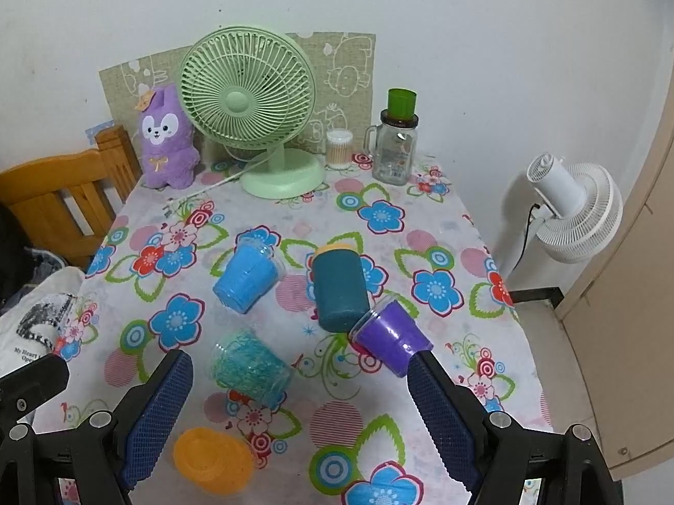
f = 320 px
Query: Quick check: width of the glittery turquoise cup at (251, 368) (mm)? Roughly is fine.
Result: 79 mm
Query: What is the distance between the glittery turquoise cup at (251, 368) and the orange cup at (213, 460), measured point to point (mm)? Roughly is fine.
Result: 104 mm
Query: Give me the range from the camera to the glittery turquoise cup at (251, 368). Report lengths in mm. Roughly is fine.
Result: 305 mm
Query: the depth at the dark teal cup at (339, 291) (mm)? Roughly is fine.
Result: 371 mm
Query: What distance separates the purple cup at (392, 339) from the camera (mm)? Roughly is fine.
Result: 320 mm
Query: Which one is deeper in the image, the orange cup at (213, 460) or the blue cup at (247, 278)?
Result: The blue cup
